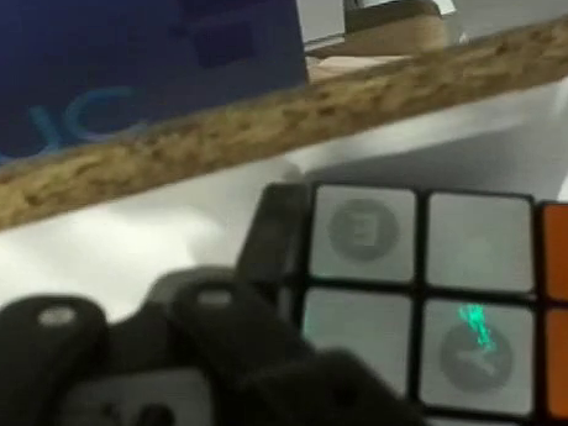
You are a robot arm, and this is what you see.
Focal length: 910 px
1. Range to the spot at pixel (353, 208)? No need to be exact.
6 in.
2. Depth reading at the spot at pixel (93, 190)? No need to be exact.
6 in.
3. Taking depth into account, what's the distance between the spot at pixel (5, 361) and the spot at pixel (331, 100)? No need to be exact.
3 in.
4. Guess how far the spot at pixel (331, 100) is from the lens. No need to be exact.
6 in.
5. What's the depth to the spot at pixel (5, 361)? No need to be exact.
4 in.
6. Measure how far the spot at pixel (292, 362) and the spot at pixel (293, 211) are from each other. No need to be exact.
2 in.
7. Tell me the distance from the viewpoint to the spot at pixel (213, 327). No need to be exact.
4 in.
